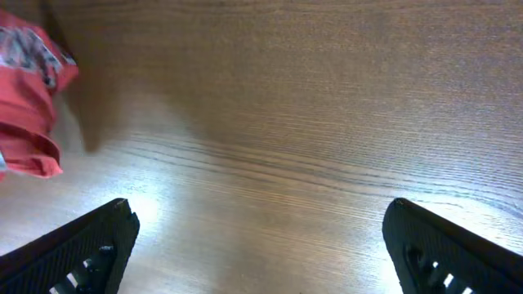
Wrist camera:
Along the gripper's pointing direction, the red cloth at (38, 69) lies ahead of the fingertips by 0.226 meters.
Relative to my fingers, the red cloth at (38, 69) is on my left.
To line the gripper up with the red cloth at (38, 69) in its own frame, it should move 0.246 meters to the left and 0.027 meters up.
